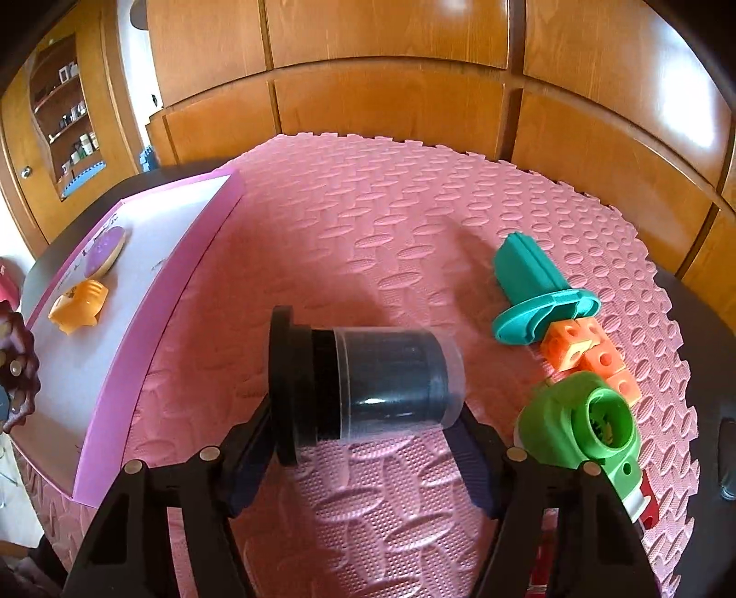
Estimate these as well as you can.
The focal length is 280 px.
From the viewpoint of this photo, pixel [299, 221] is nine inches away.
Of the flange at [363, 391] and the pink foam mat at [368, 230], the shallower in depth is the flange.
From the lens, pixel [161, 431] is about four inches away.
